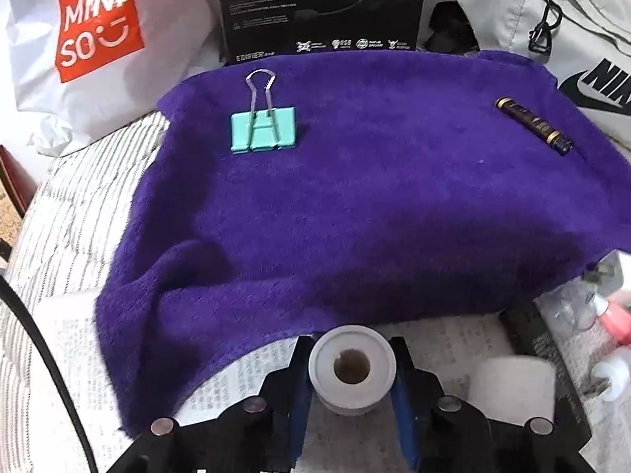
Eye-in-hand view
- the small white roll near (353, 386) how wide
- 2.8 centimetres.
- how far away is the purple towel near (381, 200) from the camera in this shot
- 16.4 centimetres.
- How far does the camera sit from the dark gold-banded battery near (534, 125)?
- 21.0 centimetres.
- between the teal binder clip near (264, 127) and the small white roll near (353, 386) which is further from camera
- The teal binder clip.
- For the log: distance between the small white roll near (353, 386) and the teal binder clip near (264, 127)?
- 16.4 centimetres.
